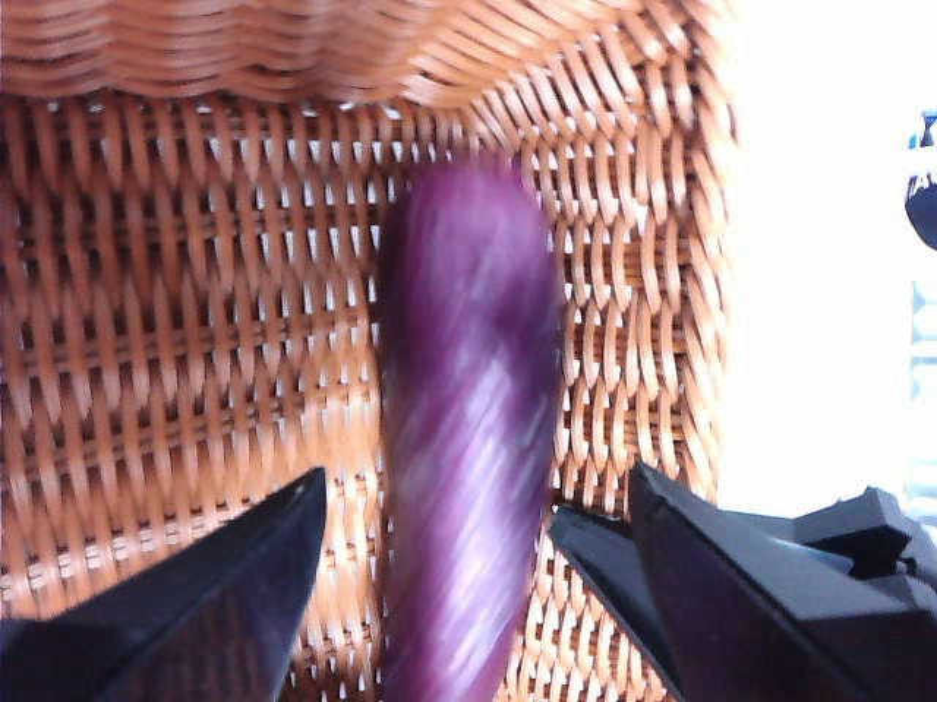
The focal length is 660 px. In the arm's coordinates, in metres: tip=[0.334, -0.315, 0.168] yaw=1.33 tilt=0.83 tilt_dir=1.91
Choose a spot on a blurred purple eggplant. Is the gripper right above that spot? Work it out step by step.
Blurred purple eggplant: pixel (469, 438)
Going straight down, the gripper lands at: (479, 486)
Error right in the picture ≈ 0.018 m
Error up in the picture ≈ 0.007 m
Picture right, in the arm's axes = (cos(yaw), sin(yaw)) = (cos(1.33), sin(1.33)) = (0.238, 0.971)
Picture up, in the arm's axes = (-sin(yaw), cos(yaw)) = (-0.971, 0.238)
Move = error right · picture right + error up · picture up = 0.018 · (0.238, 0.971) + 0.007 · (-0.971, 0.238) = (-0.003, 0.019) m
New position = tip + move = (0.334, -0.315) + (-0.003, 0.019) = (0.331, -0.296) m
Length of the move = √((-0.003)² + 0.019²) = 0.019 m
Lined up (within 0.02 m)? 0.019 < 0.02, so yes
